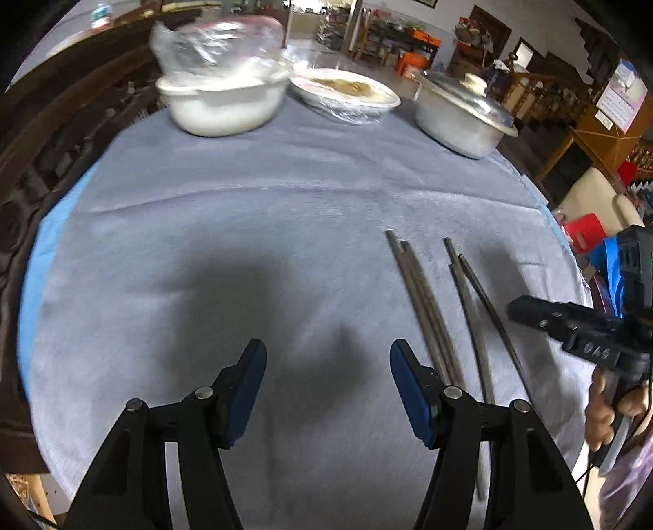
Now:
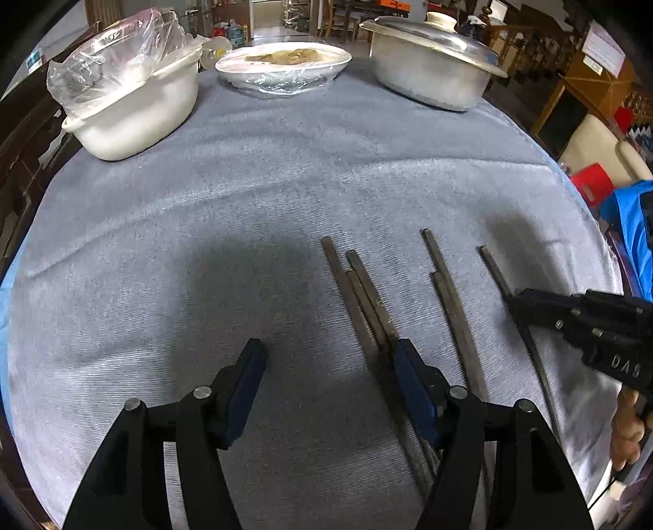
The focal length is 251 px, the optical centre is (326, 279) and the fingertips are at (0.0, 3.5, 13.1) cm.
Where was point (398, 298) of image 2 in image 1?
[431, 273]
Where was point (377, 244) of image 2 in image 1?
[417, 241]
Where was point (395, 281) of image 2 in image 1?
[429, 264]
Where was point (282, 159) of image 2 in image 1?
[356, 173]
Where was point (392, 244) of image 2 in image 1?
[427, 242]
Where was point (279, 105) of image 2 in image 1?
[346, 130]
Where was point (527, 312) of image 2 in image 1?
[517, 314]
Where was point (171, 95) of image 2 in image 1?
[271, 97]
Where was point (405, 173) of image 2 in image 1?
[435, 200]
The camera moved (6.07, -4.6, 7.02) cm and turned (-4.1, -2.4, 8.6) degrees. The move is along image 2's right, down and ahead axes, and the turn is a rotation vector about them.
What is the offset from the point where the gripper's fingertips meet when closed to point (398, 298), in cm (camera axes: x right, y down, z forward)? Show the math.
Match in image 1: (431, 273)
Lens distortion: small
Without the rotation = (431, 273) rotated by (4.1, 2.4, -8.6) degrees = (441, 238)
Parallax in y = 238 - 298 = -60 px
Pixels from centre = 238 - 279 = -41 px
Depth = (focal length · move down - pixels from centre · move ahead) / parallax = (251 · (-4.6) - (-41) · 7.02) / (-60) = (-1154.6 - (-287.82)) / (-60) = -866.78 / (-60) = 14.4 cm
Right of the camera ≈ 4.3 cm
Down from the camera ≈ 1.1 cm
From the fingertips = (right, down, depth) - fingertips = (4.3, 1.1, 14.4) - (0.0, 3.5, 13.1) = (4.3, -2.4, 1.3) cm
Would the fingertips close on that exact spot? no
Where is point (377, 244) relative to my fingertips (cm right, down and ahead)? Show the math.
Match in image 1: (417, 241)
Lens distortion: too large to triangulate
Depth ≈ 15.4 cm
Right of the camera = (x - centre x) · depth / focal length = (377 - 326) · 15.4 / 251 = 3.1 cm
Down from the camera = (y - centre y) · depth / focal length = (244 - 279) · 15.4 / 251 = -2.1 cm
From the fingertips = (right, down, depth) - fingertips = (3.1, -2.1, 15.4) - (0.0, 3.5, 13.1) = (3.1, -5.6, 2.3) cm
Would the fingertips close on that exact spot? no
